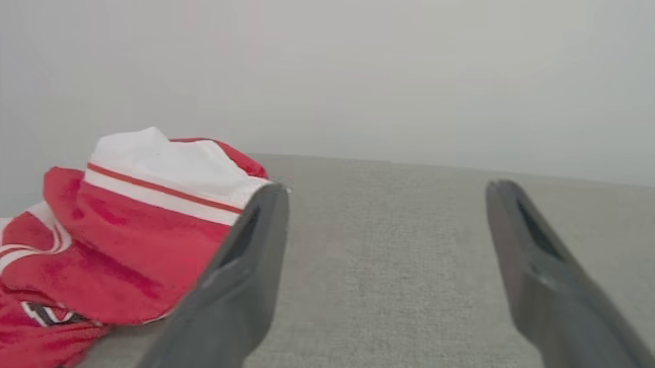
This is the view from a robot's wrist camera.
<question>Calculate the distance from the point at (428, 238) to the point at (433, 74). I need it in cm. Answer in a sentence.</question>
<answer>The vector from the point at (428, 238) to the point at (433, 74) has a length of 27.5 cm.</answer>
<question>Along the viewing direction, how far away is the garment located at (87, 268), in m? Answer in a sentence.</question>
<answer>The garment located at (87, 268) appears at a camera distance of 0.301 m.</answer>
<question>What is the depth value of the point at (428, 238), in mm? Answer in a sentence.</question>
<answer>The point at (428, 238) appears at a camera distance of 371 mm.</answer>
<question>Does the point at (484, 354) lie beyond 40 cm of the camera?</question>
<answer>no</answer>
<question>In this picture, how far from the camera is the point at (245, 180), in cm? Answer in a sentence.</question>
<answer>From the lens, the point at (245, 180) is about 36.6 cm away.</answer>
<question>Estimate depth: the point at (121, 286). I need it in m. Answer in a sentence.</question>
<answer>In camera coordinates, the point at (121, 286) has a depth of 0.291 m.</answer>
